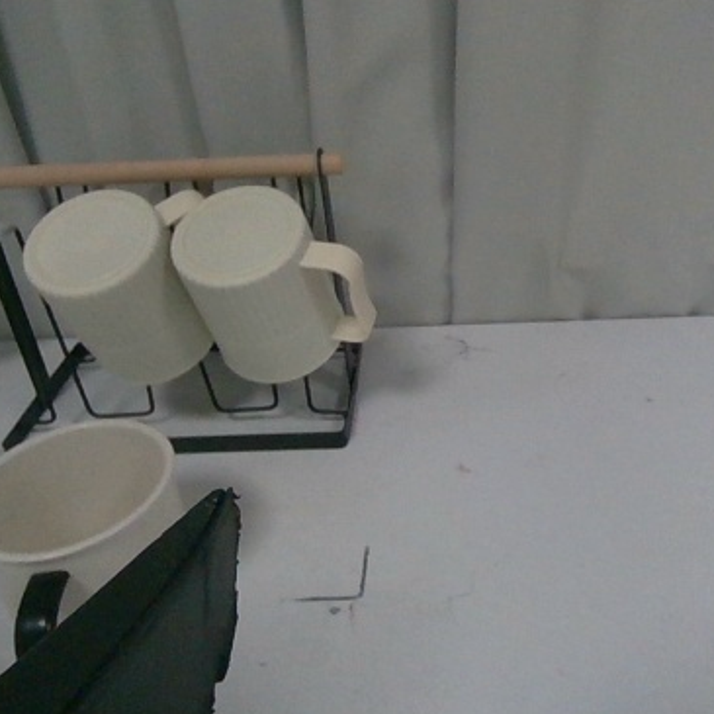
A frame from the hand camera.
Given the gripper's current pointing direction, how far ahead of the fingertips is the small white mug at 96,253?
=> approx. 30.1 cm
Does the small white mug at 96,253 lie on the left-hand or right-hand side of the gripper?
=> left
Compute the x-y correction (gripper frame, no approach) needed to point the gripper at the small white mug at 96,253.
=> 20.4 cm to the left, 10.7 cm down
